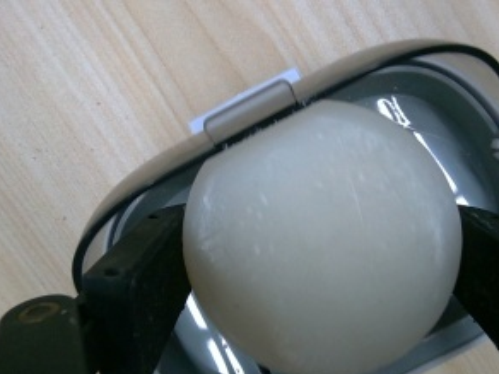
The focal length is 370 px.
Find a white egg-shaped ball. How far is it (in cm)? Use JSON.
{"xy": [322, 238], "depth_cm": 7.3}
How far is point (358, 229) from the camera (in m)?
0.07
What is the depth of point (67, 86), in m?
0.14
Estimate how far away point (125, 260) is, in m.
0.07
